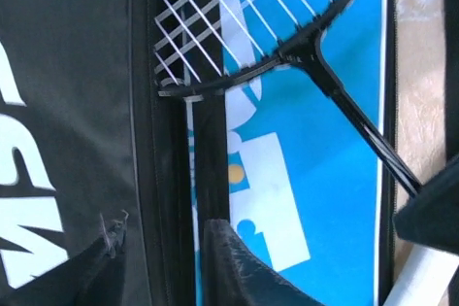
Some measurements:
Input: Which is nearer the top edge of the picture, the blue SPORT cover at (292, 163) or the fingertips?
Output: the blue SPORT cover at (292, 163)
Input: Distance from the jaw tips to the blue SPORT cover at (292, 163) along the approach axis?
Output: around 3.4 inches
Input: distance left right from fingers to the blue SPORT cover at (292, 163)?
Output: 2.6 inches right
